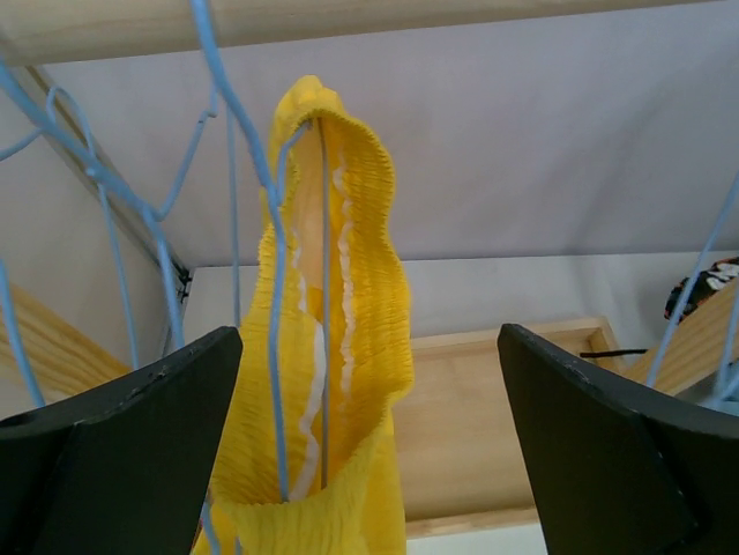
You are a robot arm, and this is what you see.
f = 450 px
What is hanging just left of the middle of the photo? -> It is a yellow piece of clothing or cloth with a gathered edge.
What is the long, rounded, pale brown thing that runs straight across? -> A wooden pole
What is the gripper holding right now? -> The gripper's fingers are open and don't seem to be holding anything.
How far is the surface at (650, 147) from where the picture was taken, in centimeters? -> Roughly 55.6 cm.
Work out how far the gathered yellow waistband at pixel (348, 335) is from the camera's viewpoint. In centimeters, please. -> Around 36.8 cm.
Say the depth of the surface at (677, 140). In centimeters, please. -> That's 54.8 cm.
Give the 3D distance separating the surface at (479, 248) and the gathered yellow waistband at pixel (348, 335). In centimeters, please. -> 42.3 cm or so.
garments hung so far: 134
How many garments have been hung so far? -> So far, 134 garments have been hung.
